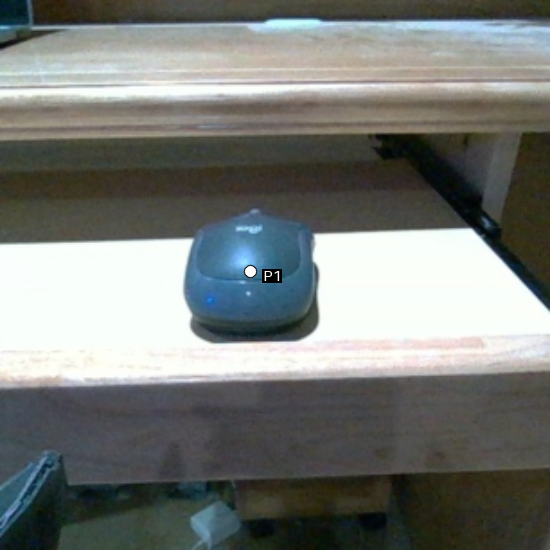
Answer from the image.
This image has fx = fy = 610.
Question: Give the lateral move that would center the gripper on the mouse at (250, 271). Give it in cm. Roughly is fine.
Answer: 1 cm left.

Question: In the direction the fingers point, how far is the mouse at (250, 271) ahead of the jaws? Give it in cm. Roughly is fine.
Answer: 16 cm.

